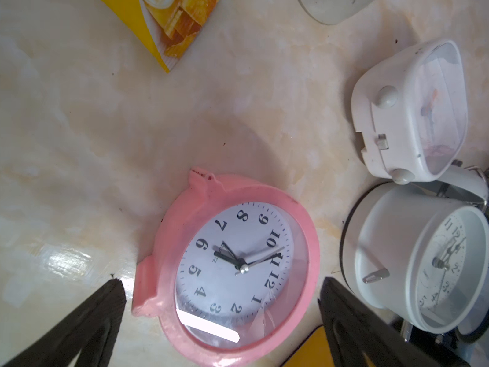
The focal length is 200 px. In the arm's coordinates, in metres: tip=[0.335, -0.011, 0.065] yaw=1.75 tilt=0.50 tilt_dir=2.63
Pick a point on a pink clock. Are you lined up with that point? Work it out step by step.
Pink clock: pixel (227, 277)
Where the gripper would land: (206, 267)
Offset right in the picture ≈ 0.013 m
Offset up in the picture ≈ -0.008 m
Picture right, in the arm's axes = (cos(yaw), sin(yaw)) = (cos(1.75), sin(1.75)) = (-0.178, 0.984)
Picture up, in the arm's axes = (-sin(yaw), cos(yaw)) = (-0.984, -0.178)
Move = offset right × picture right + offset up × picture up = 0.013 × (-0.178, 0.984) + (-0.008) × (-0.984, -0.178) = (0.006, 0.014) m
Goal = tip + move = (0.335, -0.011) + (0.006, 0.014) = (0.341, 0.003) m
Distance to move = √(0.006² + 0.014²) = 0.015 m
Lined up (within 0.02 m)? 0.015 < 0.02, so yes
